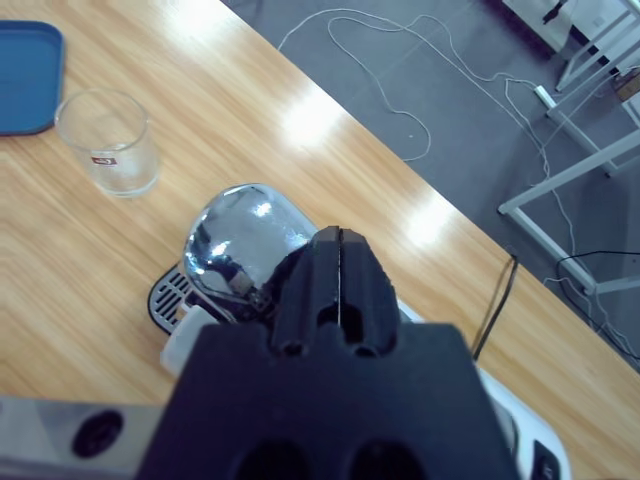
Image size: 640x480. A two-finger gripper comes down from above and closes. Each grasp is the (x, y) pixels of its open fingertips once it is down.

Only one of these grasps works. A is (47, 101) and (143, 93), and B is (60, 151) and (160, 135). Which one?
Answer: B

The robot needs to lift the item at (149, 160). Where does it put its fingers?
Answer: [[54, 147], [154, 119]]

